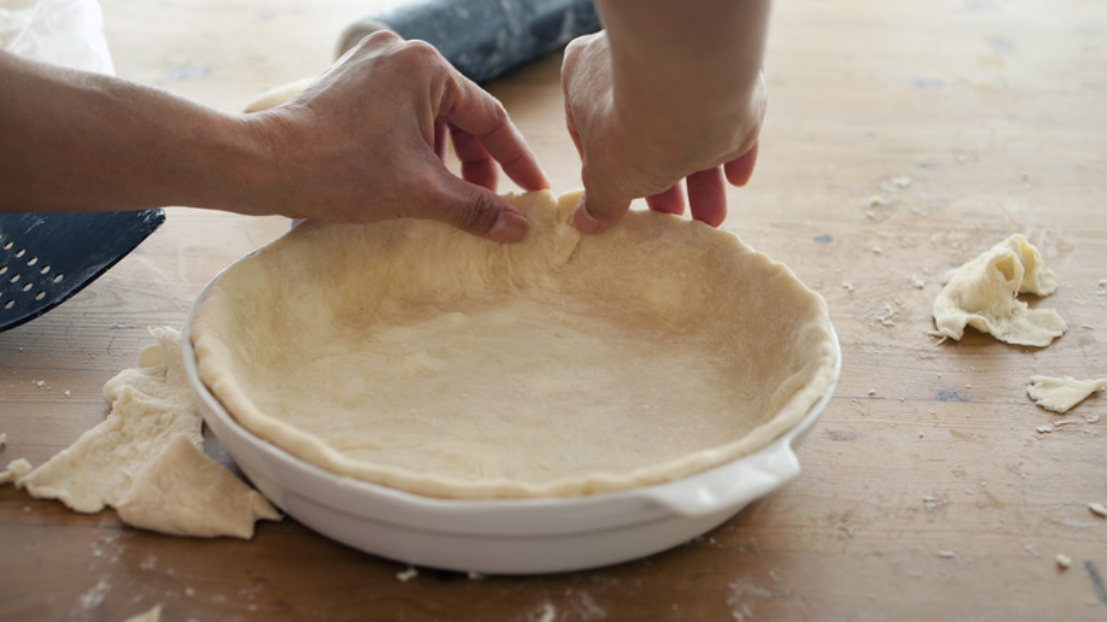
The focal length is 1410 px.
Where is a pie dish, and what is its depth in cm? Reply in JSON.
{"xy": [514, 374], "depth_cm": 60.4}
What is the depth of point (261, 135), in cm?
57.1
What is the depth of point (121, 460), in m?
0.554
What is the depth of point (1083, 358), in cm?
63.8
